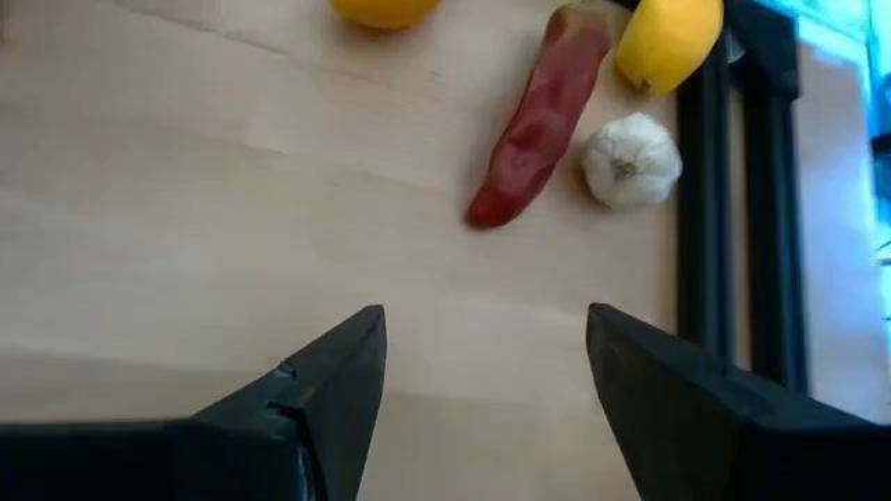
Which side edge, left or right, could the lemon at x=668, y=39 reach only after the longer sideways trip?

left

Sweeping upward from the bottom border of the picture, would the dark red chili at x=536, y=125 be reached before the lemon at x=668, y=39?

yes

